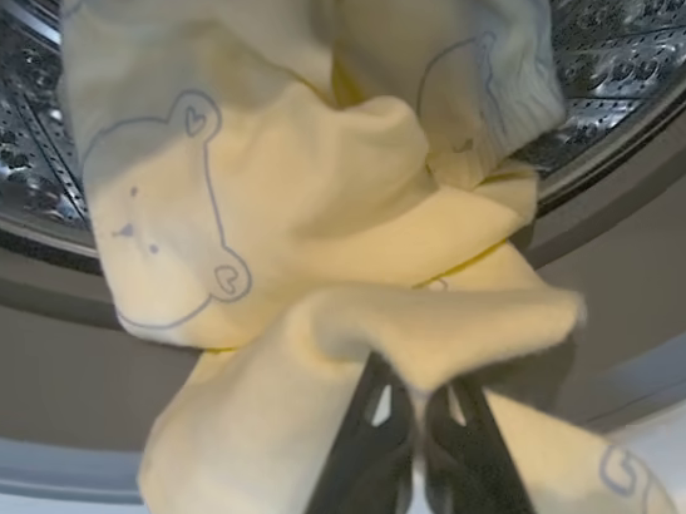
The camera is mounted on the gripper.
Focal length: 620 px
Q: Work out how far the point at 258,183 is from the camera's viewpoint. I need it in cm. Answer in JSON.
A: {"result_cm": 15.5}
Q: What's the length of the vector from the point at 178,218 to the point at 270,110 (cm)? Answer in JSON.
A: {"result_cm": 3.8}
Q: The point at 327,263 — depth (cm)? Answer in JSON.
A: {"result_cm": 15.8}
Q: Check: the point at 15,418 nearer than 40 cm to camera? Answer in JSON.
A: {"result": true}
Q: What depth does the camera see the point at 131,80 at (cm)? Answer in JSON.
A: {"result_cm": 17.3}
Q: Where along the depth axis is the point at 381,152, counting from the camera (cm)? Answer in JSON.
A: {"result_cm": 15.1}
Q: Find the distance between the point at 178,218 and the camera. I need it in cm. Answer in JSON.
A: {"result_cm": 16.6}
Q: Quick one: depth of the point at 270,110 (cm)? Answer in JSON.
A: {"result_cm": 15.4}
